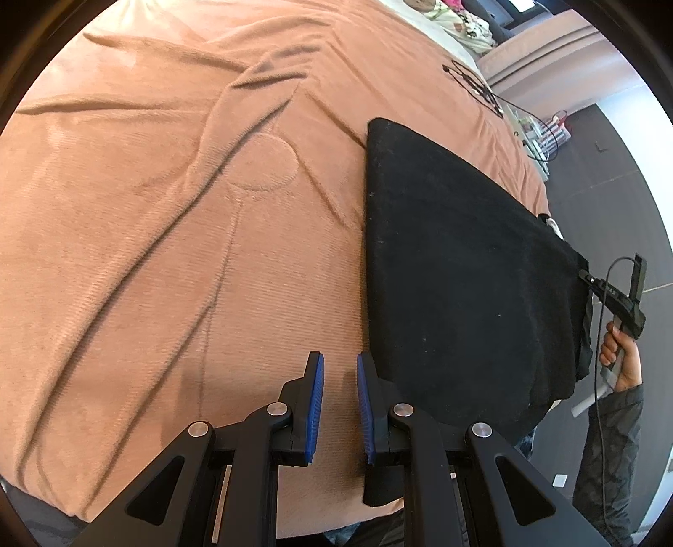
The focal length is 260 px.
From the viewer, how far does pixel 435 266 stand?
0.170 metres

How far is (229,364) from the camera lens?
0.362 feet

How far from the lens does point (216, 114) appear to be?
0.125 metres

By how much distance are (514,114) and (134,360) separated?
1.775m

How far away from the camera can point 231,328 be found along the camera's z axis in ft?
0.375

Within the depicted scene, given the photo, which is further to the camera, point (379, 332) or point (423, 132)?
point (423, 132)

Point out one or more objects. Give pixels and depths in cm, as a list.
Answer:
- brown blanket (168,210): 10.5 cm

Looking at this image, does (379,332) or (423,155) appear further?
(423,155)

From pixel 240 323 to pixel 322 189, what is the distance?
9.7cm

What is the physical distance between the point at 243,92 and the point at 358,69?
16.8 centimetres

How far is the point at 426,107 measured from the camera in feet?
0.905

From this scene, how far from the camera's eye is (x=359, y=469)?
0.429 ft

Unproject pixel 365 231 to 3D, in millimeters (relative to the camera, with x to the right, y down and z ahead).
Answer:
(18, -38, 164)

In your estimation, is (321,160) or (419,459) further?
(321,160)

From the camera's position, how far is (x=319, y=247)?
0.148m

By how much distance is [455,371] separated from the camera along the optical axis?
0.159 metres

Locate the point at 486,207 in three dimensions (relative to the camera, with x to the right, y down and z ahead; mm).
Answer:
(148, -83, 219)

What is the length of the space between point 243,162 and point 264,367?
0.116 m
